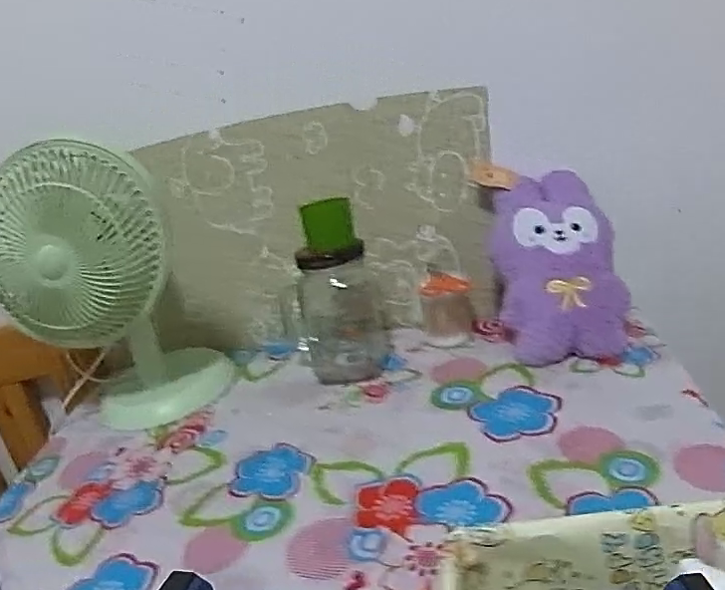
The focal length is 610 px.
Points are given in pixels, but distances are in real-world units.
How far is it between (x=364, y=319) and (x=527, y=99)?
0.32 meters

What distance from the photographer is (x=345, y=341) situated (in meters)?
0.63

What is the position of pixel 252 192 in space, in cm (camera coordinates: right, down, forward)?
(-13.5, -12.7, 73.9)

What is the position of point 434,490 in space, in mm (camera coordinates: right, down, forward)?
(53, 146, 442)

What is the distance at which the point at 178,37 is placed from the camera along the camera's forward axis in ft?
2.23

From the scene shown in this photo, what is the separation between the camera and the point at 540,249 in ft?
2.01

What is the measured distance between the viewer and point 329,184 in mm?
727

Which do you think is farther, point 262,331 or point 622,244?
point 262,331

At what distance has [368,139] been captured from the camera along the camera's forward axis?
70.6cm

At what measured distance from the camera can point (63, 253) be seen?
1.726ft

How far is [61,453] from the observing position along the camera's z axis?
615mm

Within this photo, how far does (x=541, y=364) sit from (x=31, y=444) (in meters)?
0.76

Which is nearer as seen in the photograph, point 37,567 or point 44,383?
point 37,567

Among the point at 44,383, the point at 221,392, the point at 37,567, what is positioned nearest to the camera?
the point at 37,567

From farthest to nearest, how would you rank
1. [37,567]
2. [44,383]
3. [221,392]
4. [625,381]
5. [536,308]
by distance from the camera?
[44,383] > [221,392] > [536,308] > [625,381] > [37,567]

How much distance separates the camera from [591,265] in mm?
603

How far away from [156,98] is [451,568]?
66.4cm

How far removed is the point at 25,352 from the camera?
79.0 centimetres

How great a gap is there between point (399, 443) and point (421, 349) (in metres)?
0.20

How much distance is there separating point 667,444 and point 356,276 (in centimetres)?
33.8

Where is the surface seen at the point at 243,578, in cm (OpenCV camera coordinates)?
(-8.6, 19.1, 38.6)

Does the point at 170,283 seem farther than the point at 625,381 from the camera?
Yes

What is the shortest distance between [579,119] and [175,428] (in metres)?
0.57
